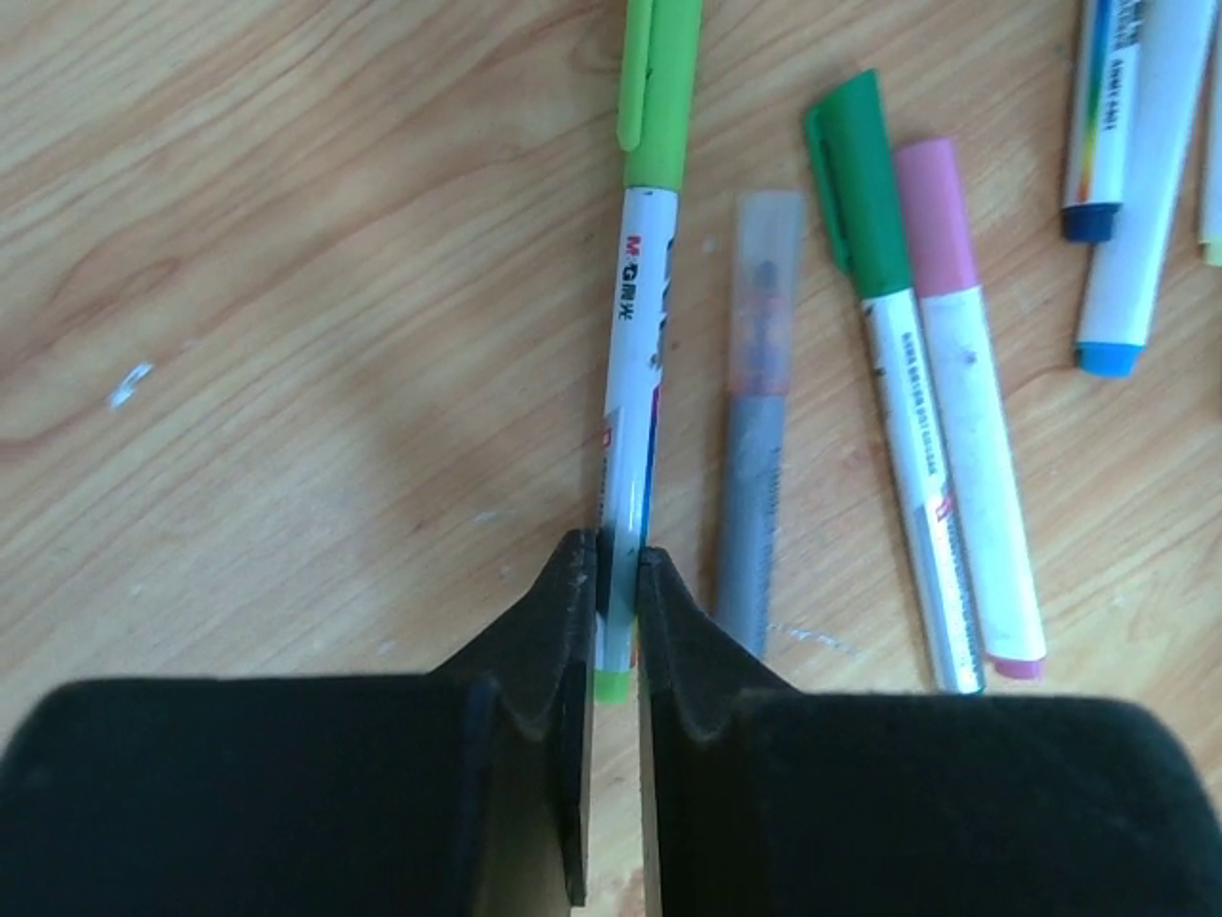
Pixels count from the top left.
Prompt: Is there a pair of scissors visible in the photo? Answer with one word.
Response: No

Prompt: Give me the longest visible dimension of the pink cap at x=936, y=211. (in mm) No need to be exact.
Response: 31 millimetres

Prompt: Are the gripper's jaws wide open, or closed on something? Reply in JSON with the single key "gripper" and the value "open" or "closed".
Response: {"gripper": "closed"}

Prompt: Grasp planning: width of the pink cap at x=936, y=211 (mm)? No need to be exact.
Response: 12 millimetres

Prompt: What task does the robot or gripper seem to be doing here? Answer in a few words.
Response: Picking up a marker

